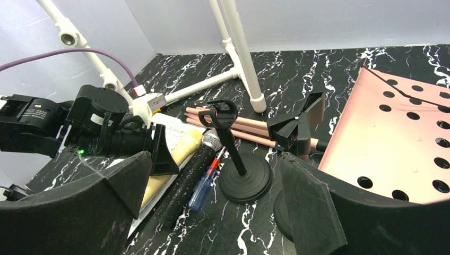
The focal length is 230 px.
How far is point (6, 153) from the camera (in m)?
0.688
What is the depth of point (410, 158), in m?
0.336
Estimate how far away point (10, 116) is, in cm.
30.3
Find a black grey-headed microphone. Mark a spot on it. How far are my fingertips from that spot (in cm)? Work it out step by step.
Where the fingertips would meet: at (213, 157), depth ≈ 14.9 cm
Black grey-headed microphone: at (175, 200), depth ≈ 46.0 cm
Forward = object depth − fingertip depth = 46.0 − 14.9 = 31.1 cm
Right of the fingertips ≈ -9.1 cm
Down from the fingertips ≈ 12.4 cm
Total distance = √(forward² + right² + down²) = √(31.1² + (-9.1)² + 12.4²) = 34.7 cm
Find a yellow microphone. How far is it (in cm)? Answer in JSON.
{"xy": [189, 143], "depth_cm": 51.9}
